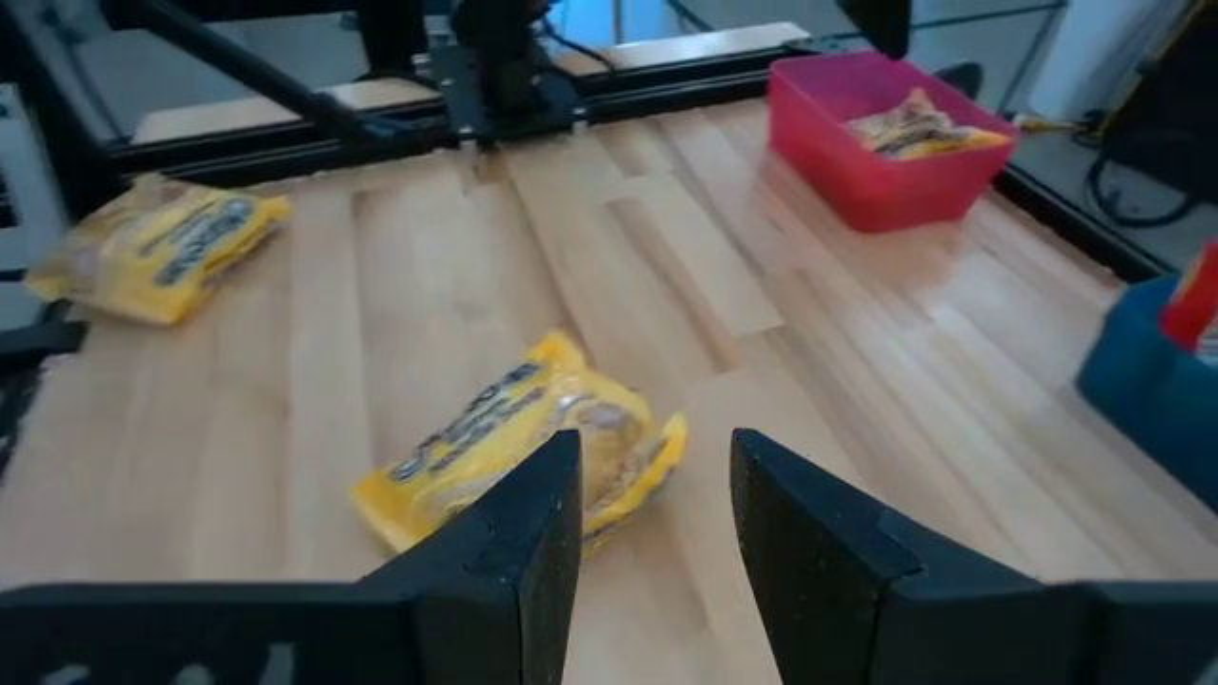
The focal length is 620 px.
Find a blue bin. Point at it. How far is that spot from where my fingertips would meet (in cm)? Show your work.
Where the fingertips would meet: at (664, 451), depth ≈ 10.9 cm
Blue bin: at (1148, 383), depth ≈ 32.8 cm
Forward = object depth - fingertip depth = 32.8 - 10.9 = 21.9 cm
Right of the fingertips ≈ 28.2 cm
Down from the fingertips ≈ 0.1 cm
Total distance = √(forward² + right² + down²) = √(21.9² + 28.2² + 0.1²) = 35.7 cm
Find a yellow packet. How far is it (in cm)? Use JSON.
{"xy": [137, 265], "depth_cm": 41.0}
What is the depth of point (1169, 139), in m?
1.88
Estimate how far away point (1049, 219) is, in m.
0.48
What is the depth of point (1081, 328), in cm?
41.1
